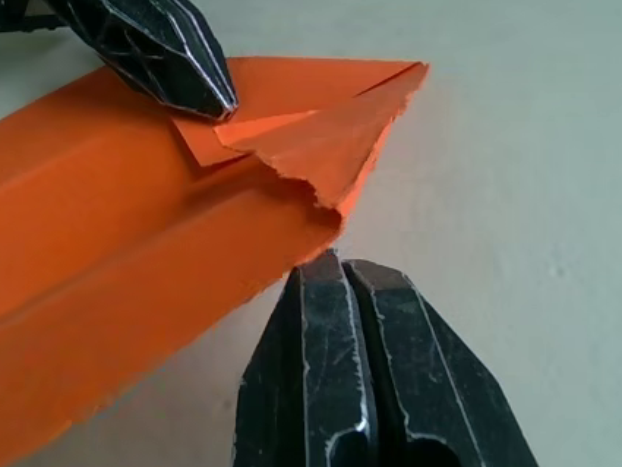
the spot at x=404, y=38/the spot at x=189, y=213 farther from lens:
the spot at x=404, y=38
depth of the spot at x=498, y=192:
15.7 cm
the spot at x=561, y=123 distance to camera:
17.0 cm
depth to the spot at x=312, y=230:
10.3 cm
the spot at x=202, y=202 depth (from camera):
15.4 cm
